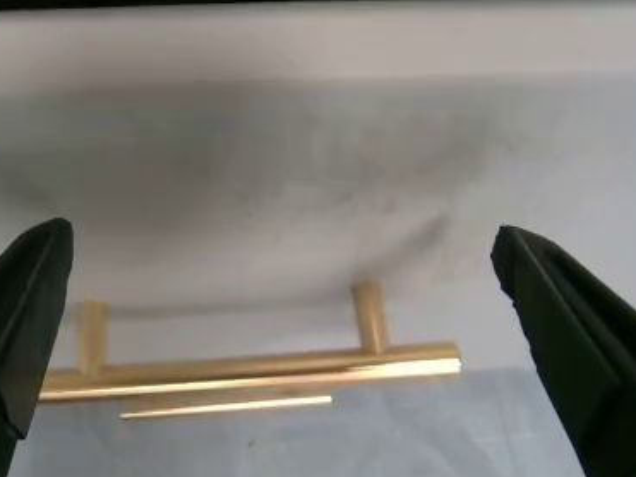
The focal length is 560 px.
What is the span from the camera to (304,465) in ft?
1.929

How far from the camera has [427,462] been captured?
23.92 inches

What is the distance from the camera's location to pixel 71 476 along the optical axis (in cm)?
53.2

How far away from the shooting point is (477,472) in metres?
0.616
